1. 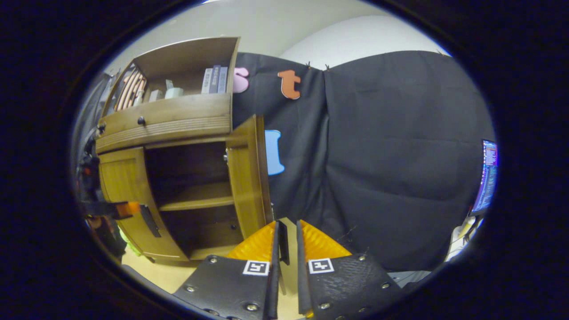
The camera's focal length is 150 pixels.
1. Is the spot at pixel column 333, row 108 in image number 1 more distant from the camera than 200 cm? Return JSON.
{"answer": false}
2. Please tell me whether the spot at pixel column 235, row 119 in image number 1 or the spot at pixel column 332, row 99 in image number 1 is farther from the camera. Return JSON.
{"answer": "spot at pixel column 332, row 99 in image number 1"}
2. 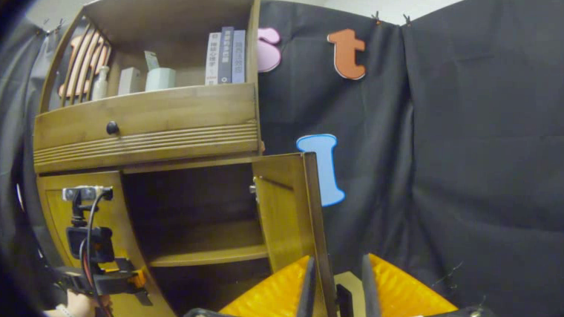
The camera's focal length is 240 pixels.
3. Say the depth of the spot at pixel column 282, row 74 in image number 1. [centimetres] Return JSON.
{"answer_cm": 88.1}
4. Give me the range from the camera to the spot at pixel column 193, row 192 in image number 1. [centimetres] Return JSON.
{"answer_cm": 46.5}
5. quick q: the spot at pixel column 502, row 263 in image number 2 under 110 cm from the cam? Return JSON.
{"answer": true}
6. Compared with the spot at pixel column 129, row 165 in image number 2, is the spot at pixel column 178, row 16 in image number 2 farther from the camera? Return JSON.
{"answer": true}
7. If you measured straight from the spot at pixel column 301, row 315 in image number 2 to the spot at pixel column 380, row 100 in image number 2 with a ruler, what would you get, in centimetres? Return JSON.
{"answer_cm": 94.6}
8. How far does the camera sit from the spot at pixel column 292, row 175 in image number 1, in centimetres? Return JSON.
{"answer_cm": 79.7}
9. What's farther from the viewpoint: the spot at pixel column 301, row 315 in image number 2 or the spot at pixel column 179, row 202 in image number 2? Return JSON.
{"answer": "spot at pixel column 179, row 202 in image number 2"}
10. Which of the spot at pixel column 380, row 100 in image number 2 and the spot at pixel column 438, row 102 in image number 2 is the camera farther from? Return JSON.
{"answer": "spot at pixel column 380, row 100 in image number 2"}
